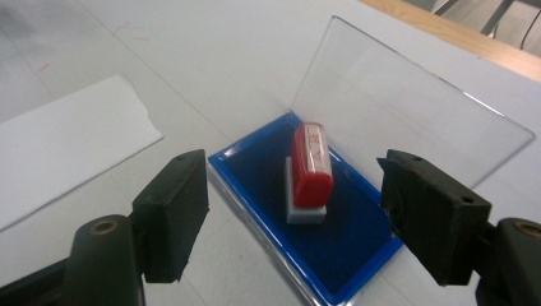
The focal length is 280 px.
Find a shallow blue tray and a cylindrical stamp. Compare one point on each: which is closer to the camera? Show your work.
Shallow blue tray: at (337, 251), depth ≈ 17.5 cm
Cylindrical stamp: at (310, 161), depth ≈ 15.1 cm
Compare the depths: 15.1 < 17.5
Closer: cylindrical stamp
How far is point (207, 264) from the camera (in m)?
0.182
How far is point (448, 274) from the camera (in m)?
0.073
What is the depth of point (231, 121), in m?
0.254
